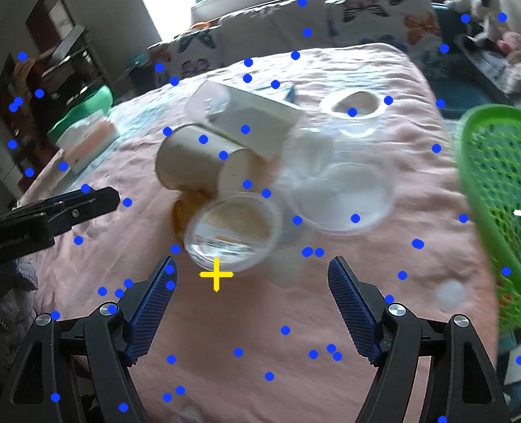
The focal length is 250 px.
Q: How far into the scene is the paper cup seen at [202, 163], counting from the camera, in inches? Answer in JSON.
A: {"estimate_in": 8.0}
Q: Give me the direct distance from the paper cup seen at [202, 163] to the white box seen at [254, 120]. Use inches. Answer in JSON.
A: {"estimate_in": 3.4}
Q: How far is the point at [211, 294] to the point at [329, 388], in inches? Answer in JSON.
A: {"estimate_in": 4.3}
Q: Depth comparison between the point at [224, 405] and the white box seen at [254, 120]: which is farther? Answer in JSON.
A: {"estimate": "white box seen at [254, 120]"}
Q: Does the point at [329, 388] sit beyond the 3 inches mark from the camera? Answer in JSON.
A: {"estimate": true}
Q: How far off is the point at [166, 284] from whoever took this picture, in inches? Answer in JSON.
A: {"estimate_in": 3.9}
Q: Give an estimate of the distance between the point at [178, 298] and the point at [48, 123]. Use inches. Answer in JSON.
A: {"estimate_in": 72.6}
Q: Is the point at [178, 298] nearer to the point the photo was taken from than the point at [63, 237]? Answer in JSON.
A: {"estimate": true}
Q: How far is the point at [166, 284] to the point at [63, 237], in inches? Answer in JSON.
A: {"estimate_in": 12.9}
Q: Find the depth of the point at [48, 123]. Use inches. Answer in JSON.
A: {"estimate_in": 45.9}
